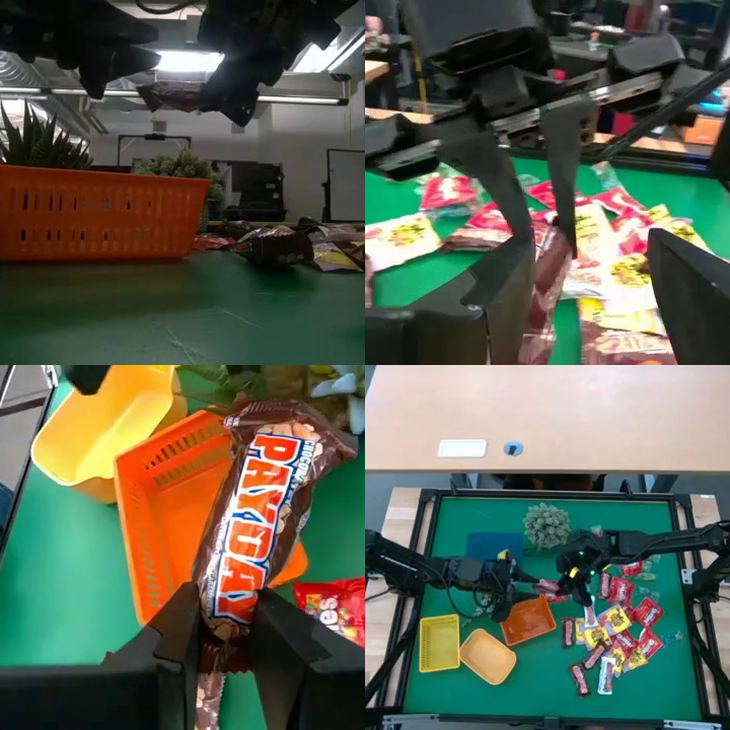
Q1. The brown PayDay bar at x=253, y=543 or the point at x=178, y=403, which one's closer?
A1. It looks like the brown PayDay bar at x=253, y=543 is nearer.

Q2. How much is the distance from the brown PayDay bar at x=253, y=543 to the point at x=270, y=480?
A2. Close to 19 millimeters.

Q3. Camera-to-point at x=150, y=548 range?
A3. Its depth is about 260 millimeters.

